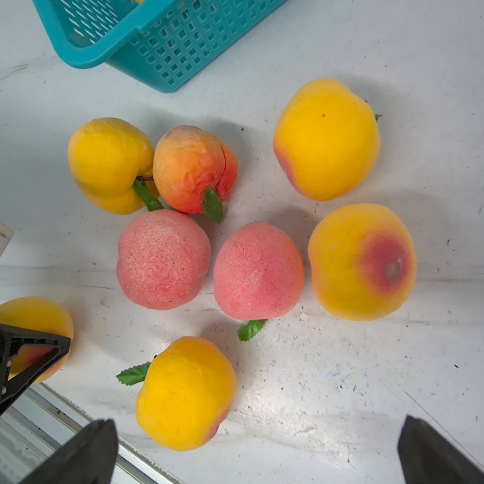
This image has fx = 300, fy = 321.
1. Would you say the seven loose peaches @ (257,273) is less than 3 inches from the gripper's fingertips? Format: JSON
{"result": false}
